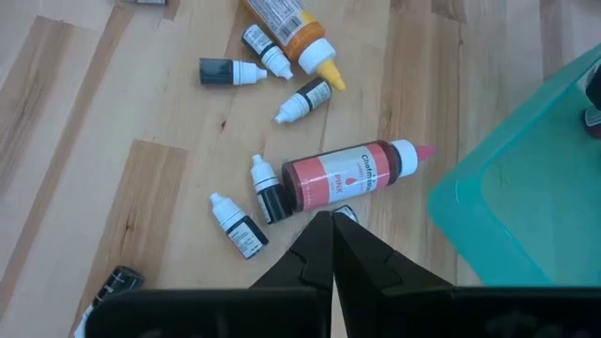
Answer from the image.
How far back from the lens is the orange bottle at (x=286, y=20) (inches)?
8.8 in

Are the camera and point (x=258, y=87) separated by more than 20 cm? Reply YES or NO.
YES

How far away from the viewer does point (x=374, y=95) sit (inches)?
10.3 in

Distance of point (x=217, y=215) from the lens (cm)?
19.9 cm

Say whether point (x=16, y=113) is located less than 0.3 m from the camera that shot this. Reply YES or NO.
YES

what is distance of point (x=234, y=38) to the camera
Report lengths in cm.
24.5 cm

